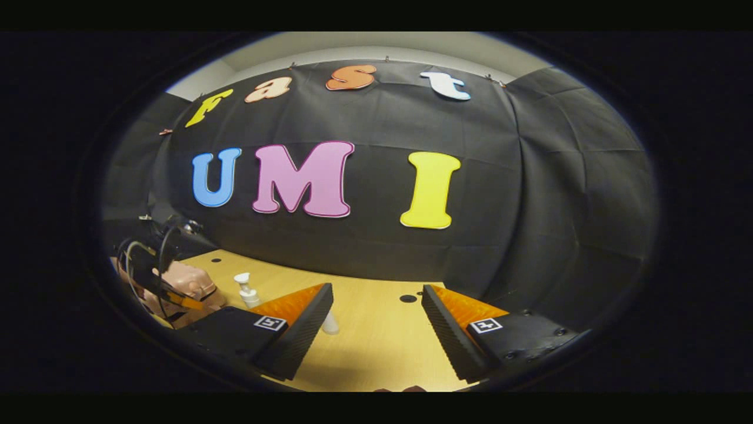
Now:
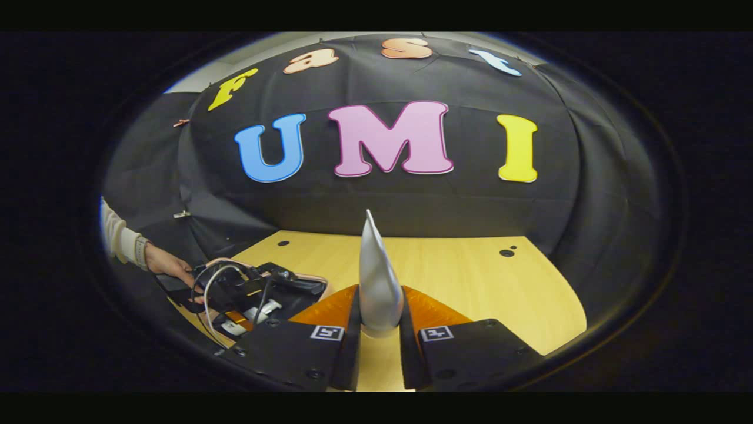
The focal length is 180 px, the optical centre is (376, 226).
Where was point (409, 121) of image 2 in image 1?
[314, 163]
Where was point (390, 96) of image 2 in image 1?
[307, 136]
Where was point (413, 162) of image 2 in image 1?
[312, 204]
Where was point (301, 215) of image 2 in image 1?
[232, 240]
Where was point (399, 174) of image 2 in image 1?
[301, 214]
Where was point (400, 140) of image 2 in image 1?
[303, 182]
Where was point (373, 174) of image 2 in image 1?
[280, 212]
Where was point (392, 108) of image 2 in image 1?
[304, 148]
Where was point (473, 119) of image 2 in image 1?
[383, 159]
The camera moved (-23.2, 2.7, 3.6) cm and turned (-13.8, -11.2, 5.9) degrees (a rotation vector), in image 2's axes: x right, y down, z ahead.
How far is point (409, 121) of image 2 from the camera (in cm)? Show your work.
In image 1: (314, 163)
Lens distortion: too large to triangulate
Depth ≈ 44.1 cm
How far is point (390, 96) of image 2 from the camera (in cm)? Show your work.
In image 1: (307, 136)
Lens distortion: too large to triangulate
Depth ≈ 39.9 cm
